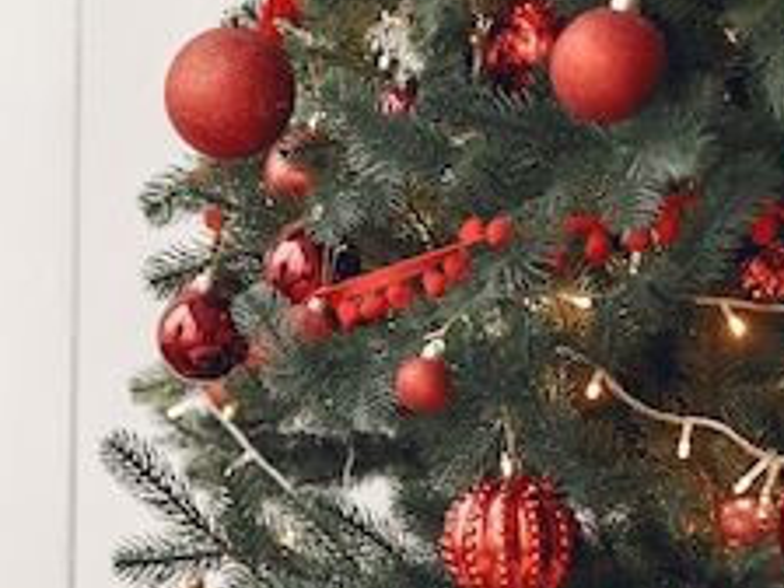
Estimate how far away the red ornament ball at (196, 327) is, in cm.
317.5
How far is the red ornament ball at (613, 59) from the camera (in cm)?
282.3
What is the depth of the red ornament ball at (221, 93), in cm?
305.1
